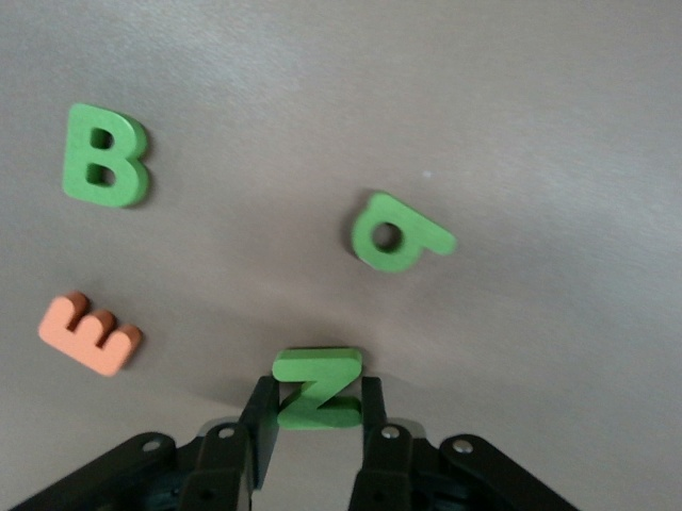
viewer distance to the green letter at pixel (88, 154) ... 13.3cm
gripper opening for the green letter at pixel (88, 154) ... 2.2cm
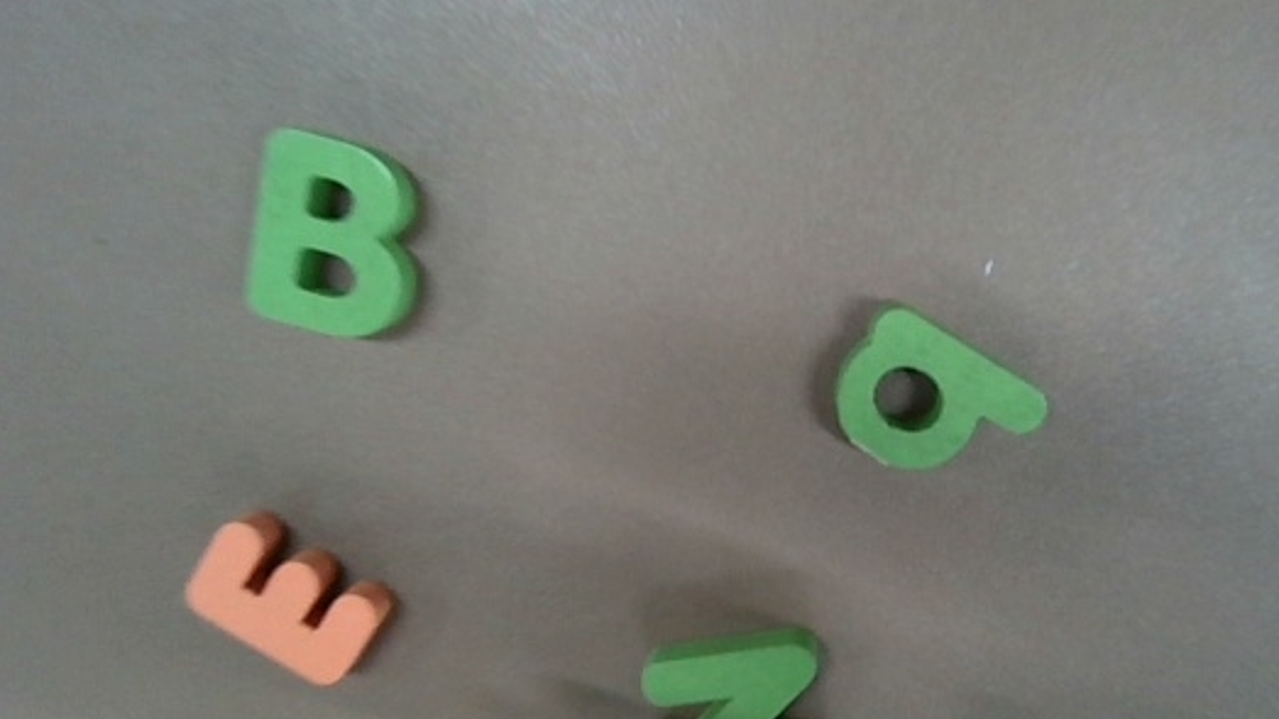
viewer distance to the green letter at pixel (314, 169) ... 14.8cm
